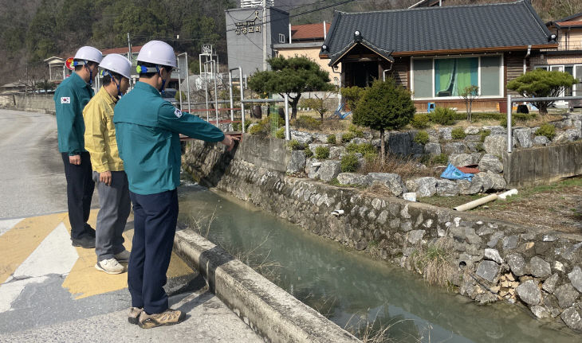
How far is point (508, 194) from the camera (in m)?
8.32
